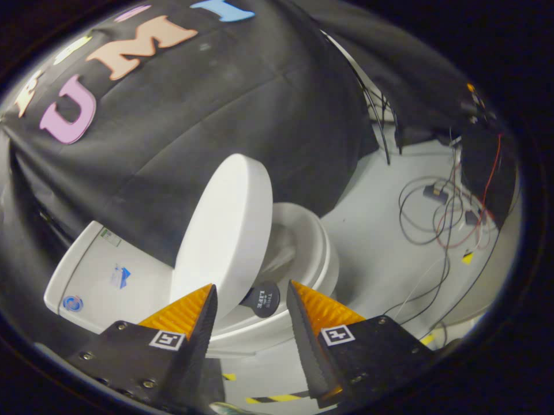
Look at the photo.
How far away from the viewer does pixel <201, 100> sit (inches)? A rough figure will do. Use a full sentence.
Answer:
Relative to the camera, pixel <201, 100> sits at a depth of 20in.
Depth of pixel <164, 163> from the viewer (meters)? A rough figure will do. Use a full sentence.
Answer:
From where the picture was taken, pixel <164, 163> is about 0.57m away.
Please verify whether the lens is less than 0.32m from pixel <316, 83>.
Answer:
no
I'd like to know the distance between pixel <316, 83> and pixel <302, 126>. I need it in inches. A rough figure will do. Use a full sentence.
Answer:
A straight line from pixel <316, 83> to pixel <302, 126> would be 9in long.
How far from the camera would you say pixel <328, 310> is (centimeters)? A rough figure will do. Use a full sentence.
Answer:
Looking through the camera, pixel <328, 310> is about 10cm away.
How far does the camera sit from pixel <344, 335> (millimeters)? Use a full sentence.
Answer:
From the viewpoint of this photo, pixel <344, 335> is 63mm away.
